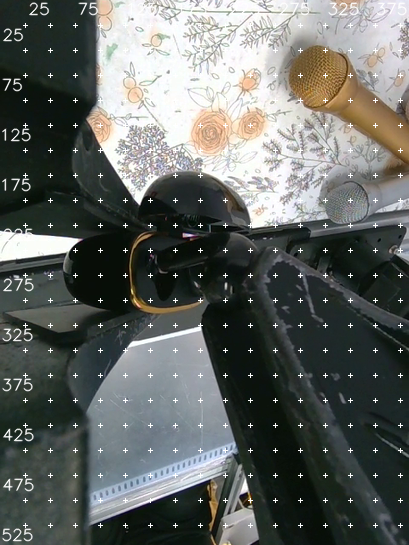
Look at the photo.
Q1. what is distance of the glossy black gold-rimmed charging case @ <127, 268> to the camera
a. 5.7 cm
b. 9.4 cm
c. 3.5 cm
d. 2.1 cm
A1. b

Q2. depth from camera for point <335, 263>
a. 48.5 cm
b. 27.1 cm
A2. a

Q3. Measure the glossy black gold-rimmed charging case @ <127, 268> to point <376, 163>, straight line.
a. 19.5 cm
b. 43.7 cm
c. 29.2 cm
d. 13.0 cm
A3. b

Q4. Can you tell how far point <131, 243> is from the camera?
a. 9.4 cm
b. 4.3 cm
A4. a

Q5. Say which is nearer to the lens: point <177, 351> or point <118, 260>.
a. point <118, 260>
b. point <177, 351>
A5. a

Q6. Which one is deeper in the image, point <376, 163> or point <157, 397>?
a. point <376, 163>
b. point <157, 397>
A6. b

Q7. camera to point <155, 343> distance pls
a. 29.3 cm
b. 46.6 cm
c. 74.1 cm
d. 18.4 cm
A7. b

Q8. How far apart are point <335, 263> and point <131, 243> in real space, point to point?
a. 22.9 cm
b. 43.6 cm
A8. b

